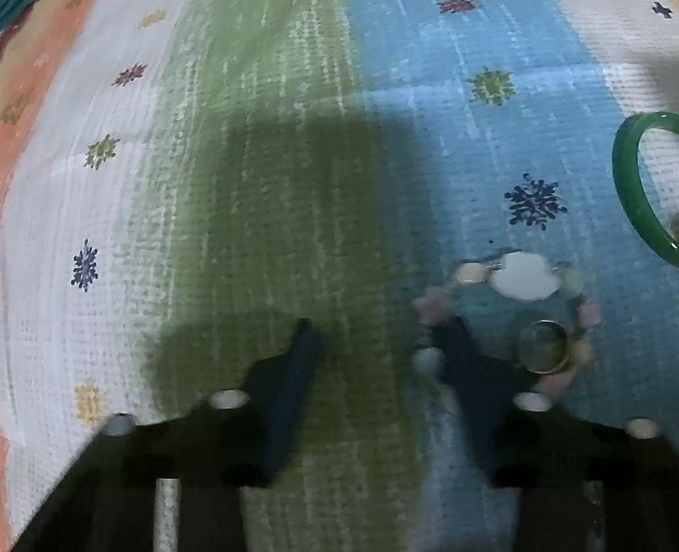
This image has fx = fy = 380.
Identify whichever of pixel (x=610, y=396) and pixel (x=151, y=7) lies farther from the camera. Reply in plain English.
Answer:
From the camera's viewpoint, the farther of pixel (x=610, y=396) and pixel (x=151, y=7) is pixel (x=151, y=7).
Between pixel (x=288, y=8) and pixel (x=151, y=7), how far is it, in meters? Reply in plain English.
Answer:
Pixel (x=151, y=7) and pixel (x=288, y=8) sit about 0.118 m from each other.
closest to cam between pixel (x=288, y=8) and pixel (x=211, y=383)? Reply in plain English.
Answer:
Between pixel (x=288, y=8) and pixel (x=211, y=383), the one closer to the camera is pixel (x=211, y=383).
